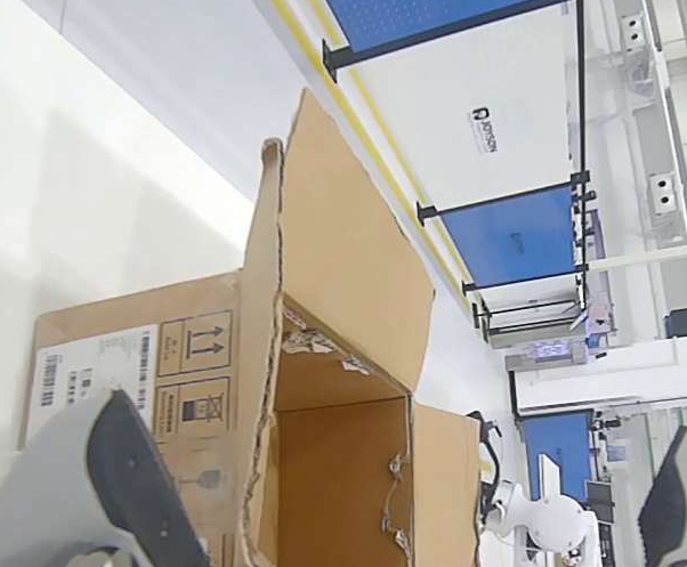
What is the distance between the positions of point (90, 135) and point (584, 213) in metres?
3.77

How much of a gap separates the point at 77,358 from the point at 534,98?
2.93 m

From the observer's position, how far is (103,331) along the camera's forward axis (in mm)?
333

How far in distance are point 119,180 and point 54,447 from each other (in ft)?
1.39

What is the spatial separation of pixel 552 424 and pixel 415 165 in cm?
413.0

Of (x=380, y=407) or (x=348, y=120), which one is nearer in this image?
(x=380, y=407)

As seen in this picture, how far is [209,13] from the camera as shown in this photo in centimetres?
190.5

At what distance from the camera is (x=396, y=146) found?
3.35 m

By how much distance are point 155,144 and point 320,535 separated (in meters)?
0.40

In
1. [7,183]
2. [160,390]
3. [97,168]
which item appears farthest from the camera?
[97,168]

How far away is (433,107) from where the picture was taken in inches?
118.70

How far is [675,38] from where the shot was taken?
21.672ft

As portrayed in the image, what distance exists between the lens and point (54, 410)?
1.075ft

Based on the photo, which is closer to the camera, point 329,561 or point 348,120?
point 329,561

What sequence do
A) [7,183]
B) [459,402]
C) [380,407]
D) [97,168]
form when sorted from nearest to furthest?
[7,183], [97,168], [380,407], [459,402]

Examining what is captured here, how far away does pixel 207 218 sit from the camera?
1.907 feet

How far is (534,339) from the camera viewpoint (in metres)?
5.71

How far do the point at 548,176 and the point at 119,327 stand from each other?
3472 millimetres

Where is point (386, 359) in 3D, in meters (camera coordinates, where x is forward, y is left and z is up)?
(0.481, -0.038, -0.066)

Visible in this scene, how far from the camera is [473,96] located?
2.91 metres

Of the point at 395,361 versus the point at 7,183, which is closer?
the point at 7,183

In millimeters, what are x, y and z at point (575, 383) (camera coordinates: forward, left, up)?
(5777, -2583, -1076)

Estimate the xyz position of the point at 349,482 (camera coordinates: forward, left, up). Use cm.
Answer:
(54.0, -0.5, -20.2)
